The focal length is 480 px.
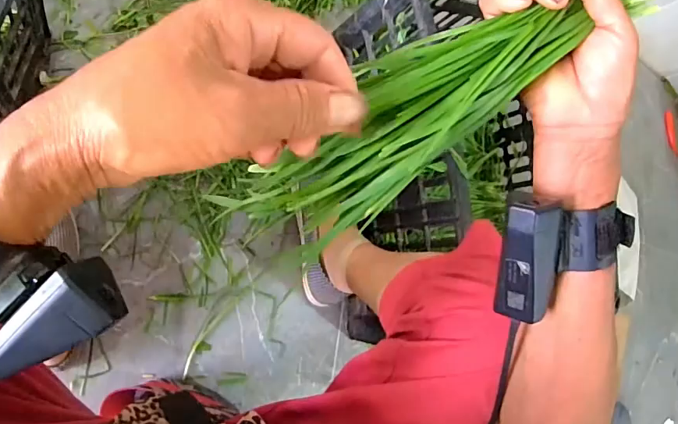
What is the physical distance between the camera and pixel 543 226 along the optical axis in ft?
0.768

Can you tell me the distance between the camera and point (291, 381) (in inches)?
26.66

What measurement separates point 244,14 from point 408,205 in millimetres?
460

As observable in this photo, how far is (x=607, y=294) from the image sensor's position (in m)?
0.258

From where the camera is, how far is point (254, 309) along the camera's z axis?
66.9 cm

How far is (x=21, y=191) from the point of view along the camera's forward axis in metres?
0.136

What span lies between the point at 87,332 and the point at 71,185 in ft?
0.192

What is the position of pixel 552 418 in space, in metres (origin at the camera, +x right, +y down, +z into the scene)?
(0.144, 0.126, 0.265)

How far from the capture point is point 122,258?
23.08 inches

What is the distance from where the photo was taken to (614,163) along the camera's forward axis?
9.77 inches

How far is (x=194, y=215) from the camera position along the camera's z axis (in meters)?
0.634

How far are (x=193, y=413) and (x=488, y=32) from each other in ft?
1.164

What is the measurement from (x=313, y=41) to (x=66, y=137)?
0.323 feet

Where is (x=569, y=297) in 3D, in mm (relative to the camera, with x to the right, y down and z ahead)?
(142, 49, 263)

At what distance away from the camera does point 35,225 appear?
152mm

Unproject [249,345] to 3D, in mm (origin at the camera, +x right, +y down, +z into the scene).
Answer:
(-123, 191, 659)
